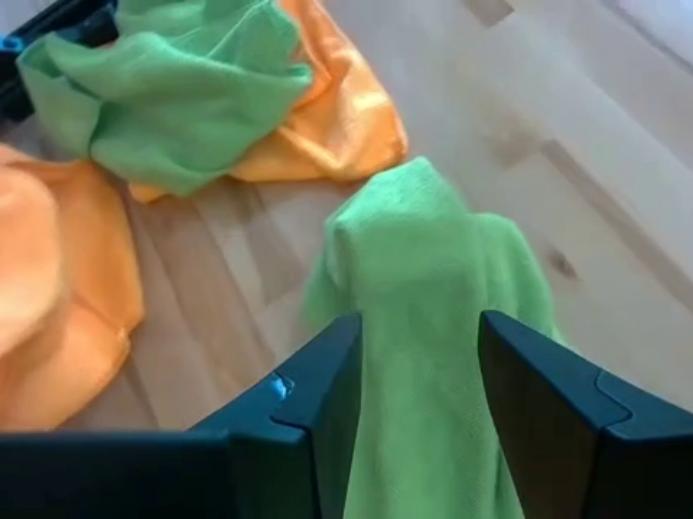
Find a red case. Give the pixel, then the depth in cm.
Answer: There isn't a red case in this view.
